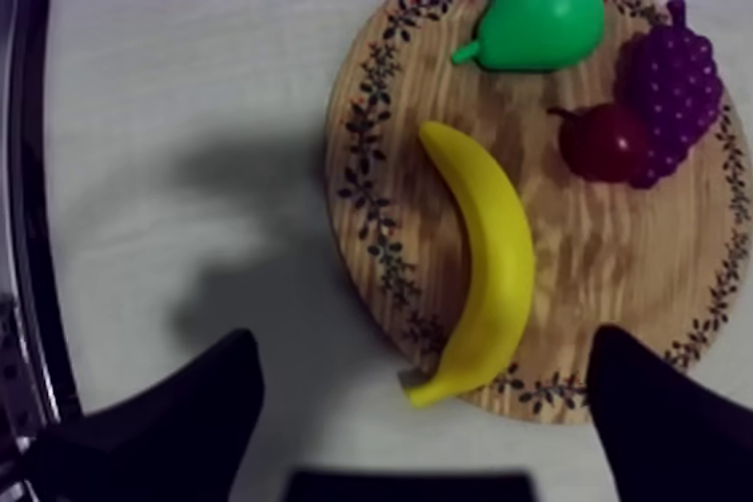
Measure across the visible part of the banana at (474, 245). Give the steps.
True size: about 12.4 cm
Opposite edges: (467, 390), (480, 145)
Size in pixels = sqrt((480 - 467)^2 + (390 - 145)^2) = 245 px
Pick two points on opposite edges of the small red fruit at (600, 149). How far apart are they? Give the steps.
True size: about 4.2 cm
Opposite edges: (597, 107), (603, 181)
Size in pixels = sqrt((603 - 597)^2 + (181 - 107)^2) = 74 px
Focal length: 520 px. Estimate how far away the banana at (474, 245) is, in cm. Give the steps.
Depth = focal length * true size / size in pixels = 520 * 12.4 / 245 = 26.3 cm
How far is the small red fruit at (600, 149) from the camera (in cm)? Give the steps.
Depth = focal length * true size / size in pixels = 520 * 4.2 / 74 = 29.5 cm
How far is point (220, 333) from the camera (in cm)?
25.1
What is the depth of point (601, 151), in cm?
27.5
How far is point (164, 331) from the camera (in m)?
0.242
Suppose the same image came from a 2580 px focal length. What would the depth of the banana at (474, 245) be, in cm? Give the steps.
Depth = focal length * true size / size in pixels = 2580 * 12.4 / 245 = 130.6 cm
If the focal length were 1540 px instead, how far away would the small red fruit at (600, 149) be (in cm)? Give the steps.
Depth = focal length * true size / size in pixels = 1540 * 4.2 / 74 = 87.4 cm
